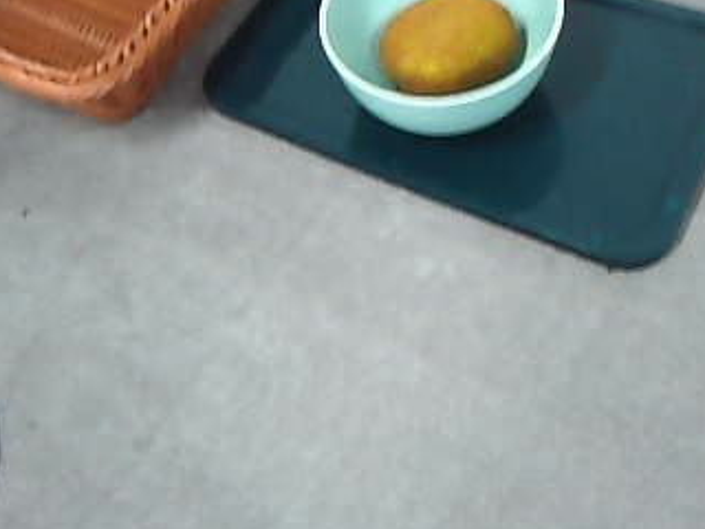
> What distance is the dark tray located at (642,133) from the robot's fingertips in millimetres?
401
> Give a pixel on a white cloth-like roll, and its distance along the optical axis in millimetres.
white cloth-like roll not found
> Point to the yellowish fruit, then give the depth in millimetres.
(452,36), 488 millimeters
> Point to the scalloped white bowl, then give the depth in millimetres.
scalloped white bowl not visible
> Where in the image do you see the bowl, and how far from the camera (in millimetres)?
(364,56), 512 millimeters
